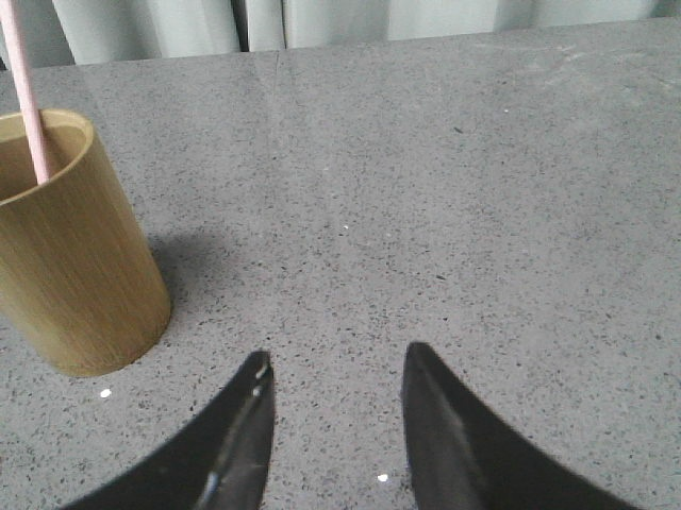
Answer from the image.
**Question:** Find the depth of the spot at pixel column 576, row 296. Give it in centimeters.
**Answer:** It's 32.2 cm away.

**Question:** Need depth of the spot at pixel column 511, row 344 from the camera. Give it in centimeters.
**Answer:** The spot at pixel column 511, row 344 sits about 30.1 cm away.

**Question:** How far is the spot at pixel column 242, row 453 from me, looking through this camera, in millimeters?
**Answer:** Maybe 78 mm.

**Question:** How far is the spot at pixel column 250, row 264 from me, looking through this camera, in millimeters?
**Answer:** It's 360 mm away.

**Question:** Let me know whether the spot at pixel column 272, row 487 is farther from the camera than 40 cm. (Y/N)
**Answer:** N.

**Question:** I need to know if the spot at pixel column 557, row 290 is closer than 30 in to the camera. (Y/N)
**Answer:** Y.

